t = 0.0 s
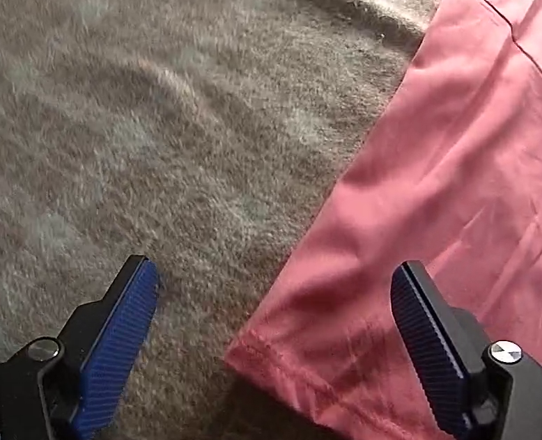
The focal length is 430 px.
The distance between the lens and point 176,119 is 0.137 meters.
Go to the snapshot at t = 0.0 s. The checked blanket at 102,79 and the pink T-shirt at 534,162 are 0.186 meters apart.
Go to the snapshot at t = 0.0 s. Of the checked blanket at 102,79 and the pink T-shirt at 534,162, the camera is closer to the checked blanket.
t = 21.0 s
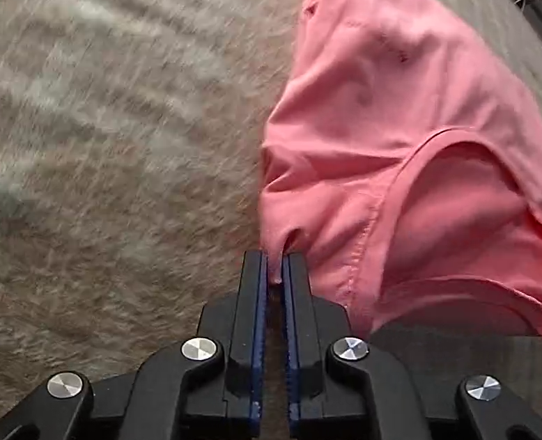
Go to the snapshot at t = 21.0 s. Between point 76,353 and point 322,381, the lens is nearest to point 322,381.
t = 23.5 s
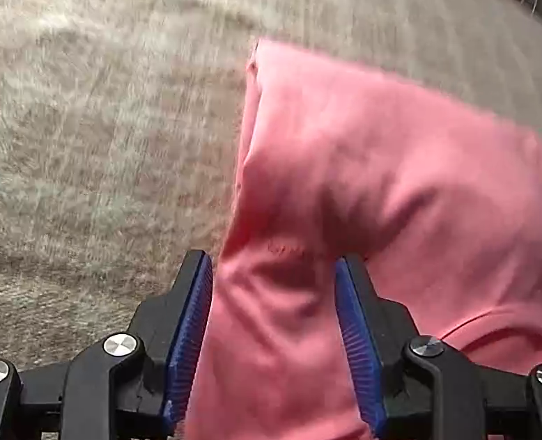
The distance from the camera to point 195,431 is 0.114 meters.
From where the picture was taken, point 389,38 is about 0.232 meters away.
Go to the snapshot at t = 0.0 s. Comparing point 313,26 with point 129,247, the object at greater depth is point 313,26.
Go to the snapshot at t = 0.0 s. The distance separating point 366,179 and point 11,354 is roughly 0.126 meters.
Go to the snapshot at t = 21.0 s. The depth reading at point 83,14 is 0.134 meters.
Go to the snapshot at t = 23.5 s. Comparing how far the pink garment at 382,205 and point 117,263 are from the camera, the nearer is point 117,263.
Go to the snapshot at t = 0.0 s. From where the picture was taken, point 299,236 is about 0.133 meters away.
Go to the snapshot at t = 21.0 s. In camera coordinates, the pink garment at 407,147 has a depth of 0.169 meters.
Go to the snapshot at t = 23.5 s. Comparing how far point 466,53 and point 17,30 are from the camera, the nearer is point 17,30.
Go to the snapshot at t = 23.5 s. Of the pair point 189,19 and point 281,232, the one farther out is point 189,19.
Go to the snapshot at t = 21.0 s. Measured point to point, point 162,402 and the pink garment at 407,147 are 0.140 meters apart.
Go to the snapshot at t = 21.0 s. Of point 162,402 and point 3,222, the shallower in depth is point 162,402.
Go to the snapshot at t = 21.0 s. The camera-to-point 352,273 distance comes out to 0.143 meters.
